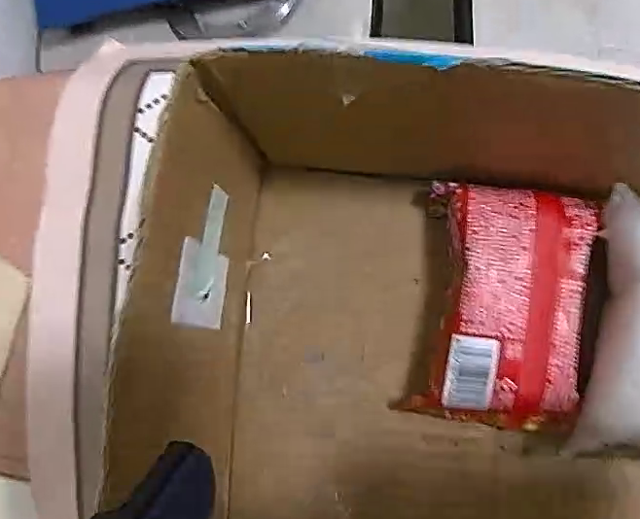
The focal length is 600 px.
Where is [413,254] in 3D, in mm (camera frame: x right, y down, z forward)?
(41, -2, 260)

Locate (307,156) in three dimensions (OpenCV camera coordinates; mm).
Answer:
(-6, -43, 252)

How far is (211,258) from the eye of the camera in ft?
0.740

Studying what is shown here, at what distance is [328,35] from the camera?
603 mm

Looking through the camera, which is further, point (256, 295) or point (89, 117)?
point (89, 117)

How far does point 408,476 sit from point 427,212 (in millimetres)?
118

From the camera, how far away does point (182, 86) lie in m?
0.178

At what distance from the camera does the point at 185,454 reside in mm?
103

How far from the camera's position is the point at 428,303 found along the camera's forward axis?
257 mm

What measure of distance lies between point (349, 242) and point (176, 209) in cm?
9.4

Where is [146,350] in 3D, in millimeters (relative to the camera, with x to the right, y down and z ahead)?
(-57, 28, 186)

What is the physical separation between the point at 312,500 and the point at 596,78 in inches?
8.19

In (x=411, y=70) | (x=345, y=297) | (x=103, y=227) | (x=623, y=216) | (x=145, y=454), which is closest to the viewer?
(x=411, y=70)

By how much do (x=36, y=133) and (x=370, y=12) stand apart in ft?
1.335

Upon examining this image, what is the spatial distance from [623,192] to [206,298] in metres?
0.168

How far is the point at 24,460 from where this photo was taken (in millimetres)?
289

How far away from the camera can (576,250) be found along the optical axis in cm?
22.0

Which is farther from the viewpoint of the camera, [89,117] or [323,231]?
[89,117]

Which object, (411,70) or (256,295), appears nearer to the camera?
(411,70)

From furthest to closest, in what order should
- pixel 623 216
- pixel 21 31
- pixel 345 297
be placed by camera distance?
pixel 21 31 > pixel 345 297 > pixel 623 216

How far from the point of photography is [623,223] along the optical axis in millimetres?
210

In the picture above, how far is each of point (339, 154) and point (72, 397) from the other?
0.183 m

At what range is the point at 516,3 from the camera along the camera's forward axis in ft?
1.892
